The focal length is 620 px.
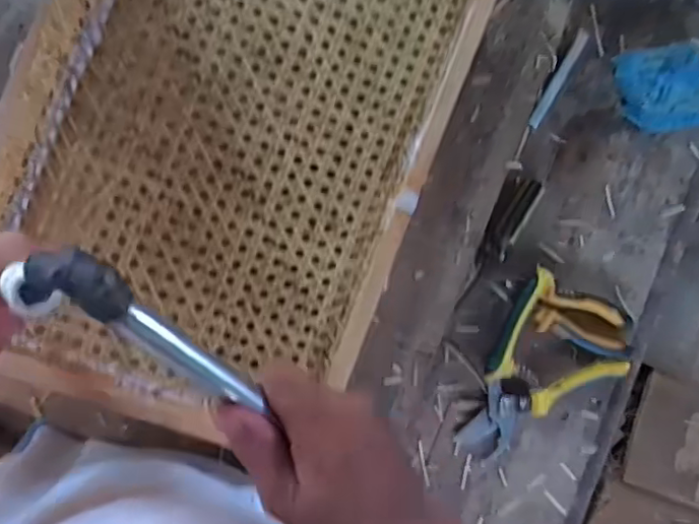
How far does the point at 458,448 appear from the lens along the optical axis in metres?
0.619

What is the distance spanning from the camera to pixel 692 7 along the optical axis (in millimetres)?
608

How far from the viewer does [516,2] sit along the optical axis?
53.0 centimetres

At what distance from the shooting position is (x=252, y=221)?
0.485m

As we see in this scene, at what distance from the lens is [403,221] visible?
500 mm

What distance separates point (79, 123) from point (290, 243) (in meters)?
0.176

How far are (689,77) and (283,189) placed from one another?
1.352 ft

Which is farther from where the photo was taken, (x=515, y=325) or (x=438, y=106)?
(x=515, y=325)

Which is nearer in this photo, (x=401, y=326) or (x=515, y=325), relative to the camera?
(x=401, y=326)

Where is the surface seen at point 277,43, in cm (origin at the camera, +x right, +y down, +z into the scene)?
(-5.5, -16.9, 48.0)

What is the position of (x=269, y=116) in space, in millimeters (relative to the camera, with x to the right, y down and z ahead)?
(-62, -113, 482)

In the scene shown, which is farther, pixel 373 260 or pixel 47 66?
pixel 373 260

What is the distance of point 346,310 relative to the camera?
0.501m

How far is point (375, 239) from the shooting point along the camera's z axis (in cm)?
50.3

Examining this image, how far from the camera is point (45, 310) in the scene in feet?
0.977

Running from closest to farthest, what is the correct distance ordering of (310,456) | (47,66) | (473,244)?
(310,456)
(47,66)
(473,244)

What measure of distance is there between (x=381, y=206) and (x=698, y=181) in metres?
0.346

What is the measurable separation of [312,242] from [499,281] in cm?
20.9

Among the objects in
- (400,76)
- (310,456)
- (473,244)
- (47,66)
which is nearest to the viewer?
(310,456)

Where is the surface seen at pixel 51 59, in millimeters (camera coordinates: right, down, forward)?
(-205, -139, 431)

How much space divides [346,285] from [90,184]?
206mm

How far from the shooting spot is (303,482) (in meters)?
0.332

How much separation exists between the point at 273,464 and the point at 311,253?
0.657ft
